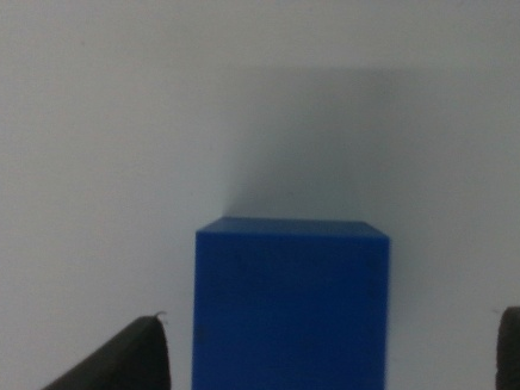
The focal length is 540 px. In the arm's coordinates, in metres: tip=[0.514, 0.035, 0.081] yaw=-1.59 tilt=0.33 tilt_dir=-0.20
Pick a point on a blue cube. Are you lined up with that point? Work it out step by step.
Blue cube: pixel (291, 322)
Going straight down, the gripper lands at: (326, 315)
Offset right in the picture ≈ -0.010 m
Offset up in the picture ≈ -0.001 m
Picture right, in the arm's axes = (cos(yaw), sin(yaw)) = (cos(-1.59), sin(-1.59)) = (-0.019, -1.000)
Picture up, in the arm's axes = (-sin(yaw), cos(yaw)) = (1.000, -0.019)
Move = offset right × picture right + offset up × picture up = -0.010 × (-0.019, -1.000) + (-0.001) × (1.000, -0.019) = (-0.001, 0.010) m
Goal = tip + move = (0.514, 0.035) + (-0.001, 0.010) = (0.513, 0.045) m
Length of the move = √((-0.001)² + 0.010²) = 0.010 m
Lined up (within 0.02 m)? 0.010 < 0.02, so yes
